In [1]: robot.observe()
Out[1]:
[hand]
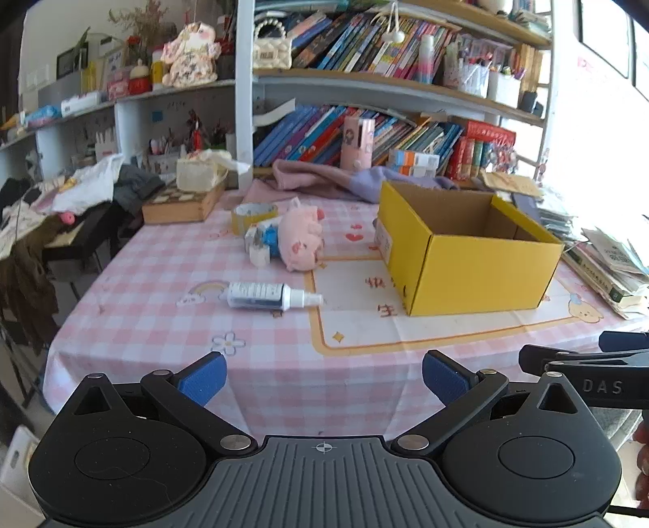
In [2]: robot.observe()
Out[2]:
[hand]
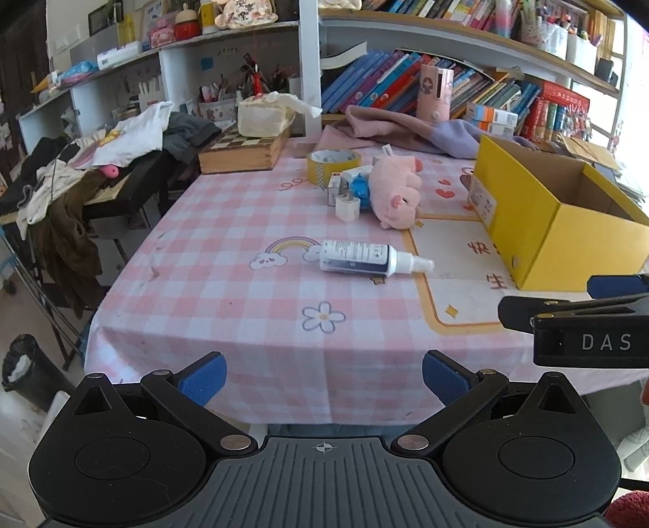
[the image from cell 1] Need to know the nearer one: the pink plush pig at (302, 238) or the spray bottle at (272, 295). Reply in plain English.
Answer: The closer one is the spray bottle.
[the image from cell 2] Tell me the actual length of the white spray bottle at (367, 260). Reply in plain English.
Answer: I'd say 0.124 meters.
